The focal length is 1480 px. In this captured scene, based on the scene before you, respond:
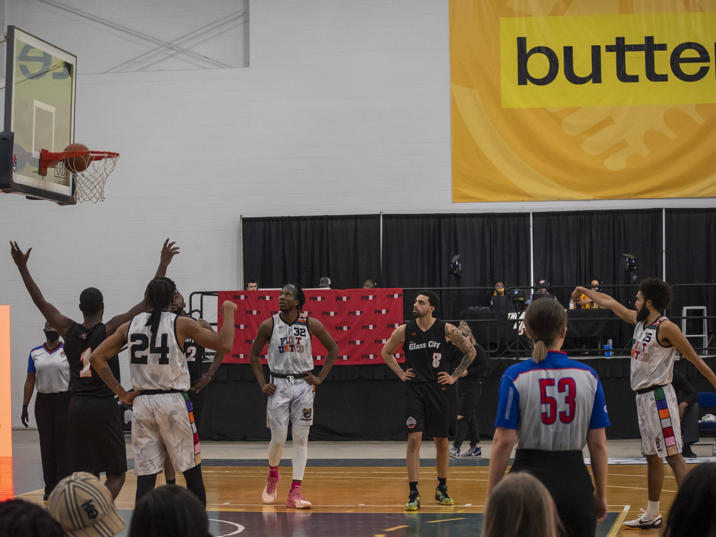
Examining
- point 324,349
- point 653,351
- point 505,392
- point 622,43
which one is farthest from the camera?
point 622,43

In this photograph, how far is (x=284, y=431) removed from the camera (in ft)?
47.7

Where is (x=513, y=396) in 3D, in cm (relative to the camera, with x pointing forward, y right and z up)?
(689, 73, -60)

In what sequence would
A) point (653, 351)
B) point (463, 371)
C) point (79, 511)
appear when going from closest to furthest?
point (79, 511), point (653, 351), point (463, 371)

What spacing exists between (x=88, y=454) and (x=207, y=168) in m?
20.6

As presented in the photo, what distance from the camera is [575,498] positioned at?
663 centimetres

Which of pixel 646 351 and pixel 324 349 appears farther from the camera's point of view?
pixel 324 349

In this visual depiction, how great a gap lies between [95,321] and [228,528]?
2037 mm

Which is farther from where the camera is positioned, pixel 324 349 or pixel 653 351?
pixel 324 349

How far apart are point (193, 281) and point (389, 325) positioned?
318 inches

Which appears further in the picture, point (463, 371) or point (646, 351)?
point (463, 371)

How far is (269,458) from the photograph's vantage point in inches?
565

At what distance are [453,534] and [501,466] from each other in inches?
201

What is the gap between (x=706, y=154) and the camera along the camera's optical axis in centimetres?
2932

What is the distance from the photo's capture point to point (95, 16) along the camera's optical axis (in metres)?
32.5

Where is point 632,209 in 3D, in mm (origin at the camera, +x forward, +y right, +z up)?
(29996, 5561, 1196)

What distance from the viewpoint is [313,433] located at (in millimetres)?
24744

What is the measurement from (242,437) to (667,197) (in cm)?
1042

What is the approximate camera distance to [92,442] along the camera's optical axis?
11.1m

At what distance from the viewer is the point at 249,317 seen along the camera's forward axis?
2442 cm

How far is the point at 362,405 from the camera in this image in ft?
80.2

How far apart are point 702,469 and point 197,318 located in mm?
25105

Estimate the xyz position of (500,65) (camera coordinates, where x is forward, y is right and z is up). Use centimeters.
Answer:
(2987, 287, 409)
